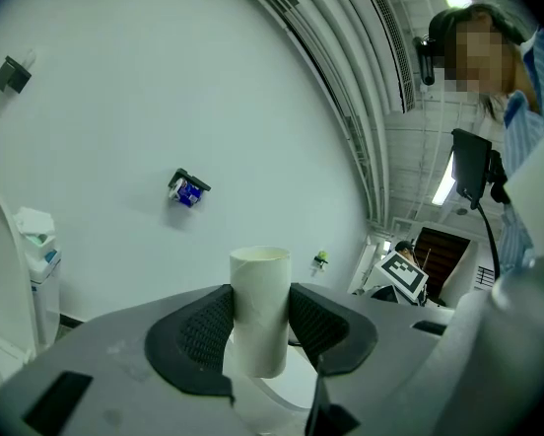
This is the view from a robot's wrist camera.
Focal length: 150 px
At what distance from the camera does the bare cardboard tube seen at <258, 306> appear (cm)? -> Approximately 8.5 centimeters
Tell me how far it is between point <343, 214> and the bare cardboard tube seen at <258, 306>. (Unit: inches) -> Approximately 90.5 inches
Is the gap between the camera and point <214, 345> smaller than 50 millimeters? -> No
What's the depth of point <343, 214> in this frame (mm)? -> Approximately 2119 millimeters
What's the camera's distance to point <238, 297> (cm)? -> Approximately 8.8 centimeters
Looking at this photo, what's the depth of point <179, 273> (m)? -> Approximately 0.729 meters
